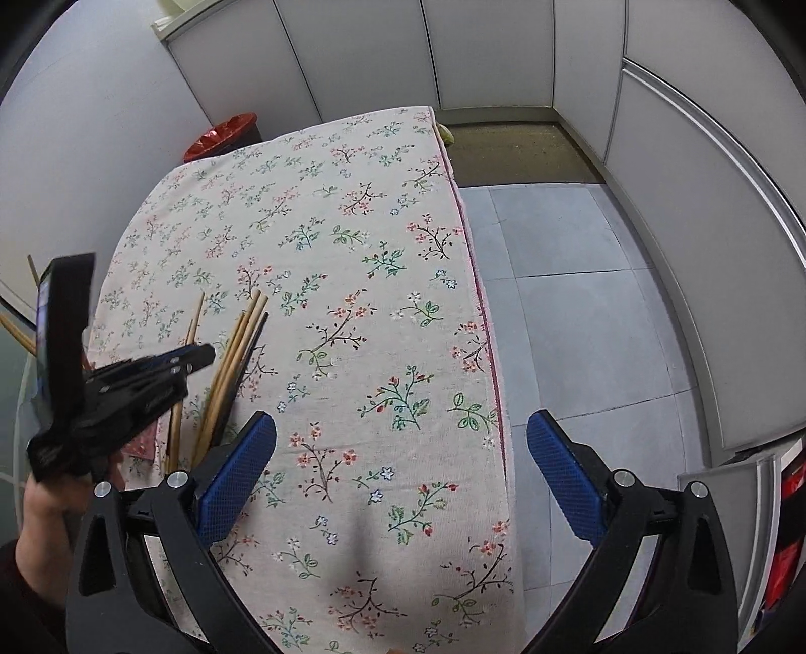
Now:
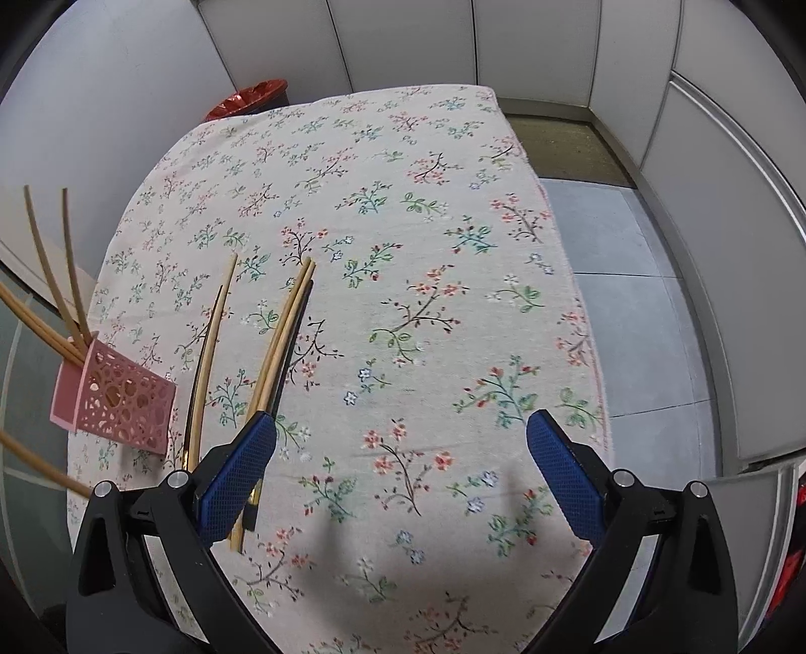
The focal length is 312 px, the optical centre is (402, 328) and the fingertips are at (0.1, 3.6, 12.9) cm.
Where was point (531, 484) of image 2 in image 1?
[424, 479]
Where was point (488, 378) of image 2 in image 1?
[387, 386]
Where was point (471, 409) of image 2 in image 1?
[371, 414]
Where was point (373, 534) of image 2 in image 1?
[298, 517]
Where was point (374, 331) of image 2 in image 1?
[300, 352]
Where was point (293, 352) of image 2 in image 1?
[243, 372]
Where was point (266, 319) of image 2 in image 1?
[224, 346]
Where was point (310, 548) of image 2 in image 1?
[255, 529]
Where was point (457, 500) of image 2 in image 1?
[361, 491]
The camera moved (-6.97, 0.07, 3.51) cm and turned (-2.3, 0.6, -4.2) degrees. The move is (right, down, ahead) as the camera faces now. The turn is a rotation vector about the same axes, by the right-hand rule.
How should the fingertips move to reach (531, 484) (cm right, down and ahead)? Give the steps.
Match in image 1: (424, 479)
Lens distortion: too large to triangulate
Depth by eye ≈ 15.4 cm
Right of the camera ≈ 7.5 cm
Down from the camera ≈ 9.1 cm
From the fingertips = (right, down, depth) − fingertips = (7.5, 9.1, 15.4) − (0.1, 3.6, 12.9) = (7.4, 5.5, 2.5) cm
Between the fingers? no
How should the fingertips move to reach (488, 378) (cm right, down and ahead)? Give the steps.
Match in image 1: (387, 386)
Lens distortion: small
Without the rotation = (387, 386) rotated by (2.3, -0.6, 4.2) degrees = (380, 372)
Disparity in x = 380 − 488 = -108 px
Pixels from centre = 380 − 402 = -22 px
Depth = (focal length × move right − pixels from centre × move ahead) ÷ disparity = (312 × (-6.97) − (-22) × 3.51) ÷ (-108) = (-2174.64 − (-77.22)) ÷ (-108) = -2097.42 ÷ (-108) = 19.4 cm
Right of the camera ≈ 5.5 cm
Down from the camera ≈ 3.2 cm
From the fingertips = (right, down, depth) − fingertips = (5.5, 3.2, 19.4) − (0.1, 3.6, 12.9) = (5.4, -0.4, 6.5) cm
Between the fingers? no
